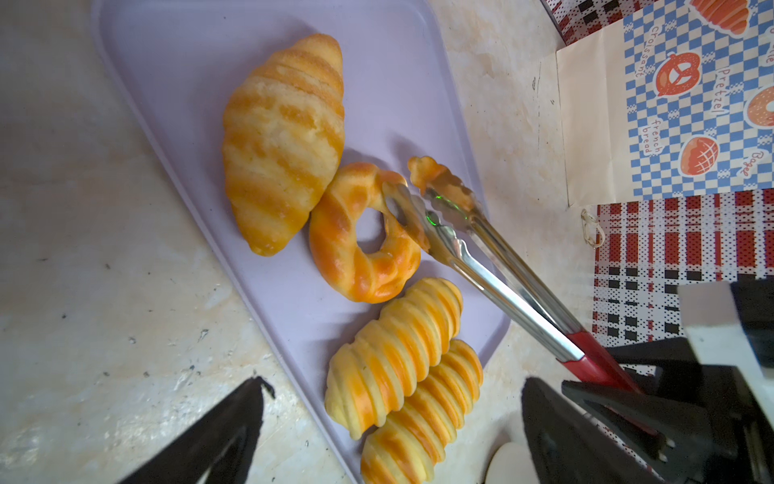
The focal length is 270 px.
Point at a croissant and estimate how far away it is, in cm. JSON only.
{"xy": [283, 116], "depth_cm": 14.6}
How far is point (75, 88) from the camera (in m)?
0.130
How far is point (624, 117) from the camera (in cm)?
44.9
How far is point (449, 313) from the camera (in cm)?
24.3
